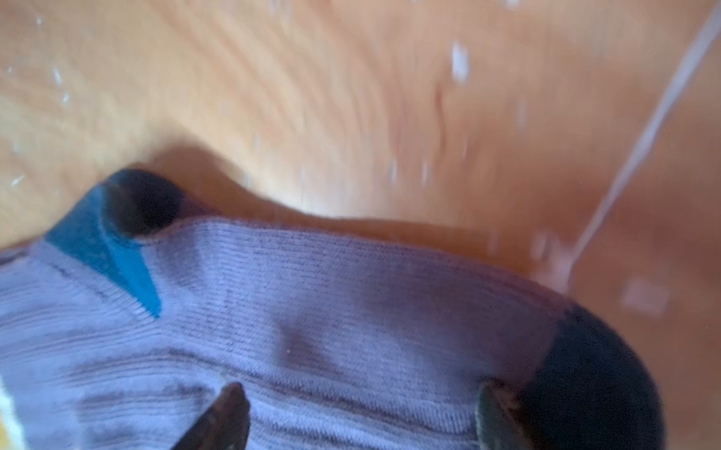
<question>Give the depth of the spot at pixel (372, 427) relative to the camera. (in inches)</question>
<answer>Its depth is about 4.1 inches.</answer>
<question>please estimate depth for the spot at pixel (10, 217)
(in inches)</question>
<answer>About 5.8 inches.</answer>
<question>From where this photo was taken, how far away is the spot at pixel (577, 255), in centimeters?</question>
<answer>Close to 8.4 centimeters.</answer>
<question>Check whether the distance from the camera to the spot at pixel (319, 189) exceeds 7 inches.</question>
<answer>no</answer>
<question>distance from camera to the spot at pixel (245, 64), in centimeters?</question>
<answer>9.8 centimeters or so.</answer>
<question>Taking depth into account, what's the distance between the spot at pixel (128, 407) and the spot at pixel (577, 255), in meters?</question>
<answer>~0.175 meters</answer>
